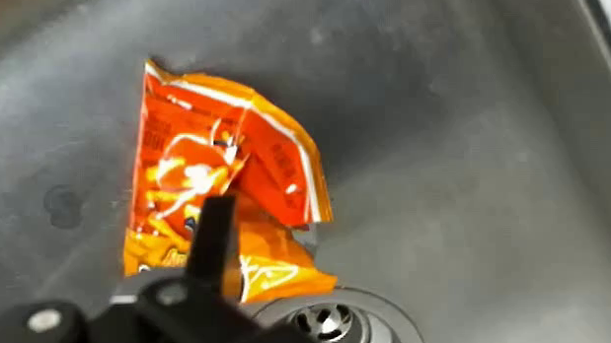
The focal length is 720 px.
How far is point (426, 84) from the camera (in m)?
0.344
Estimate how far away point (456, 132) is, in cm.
35.5
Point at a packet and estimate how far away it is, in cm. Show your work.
Pixel: (222, 143)
Edge pixels: (134, 174), (327, 197)
Span in the image = √((327 - 134)² + (197 - 174)²) = 194 px
True span ≈ 9.1 cm
Distance from the camera = focal length × true span / span in the image = 720 × 9.1 / 194 = 33.8 cm
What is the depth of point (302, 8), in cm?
32.8
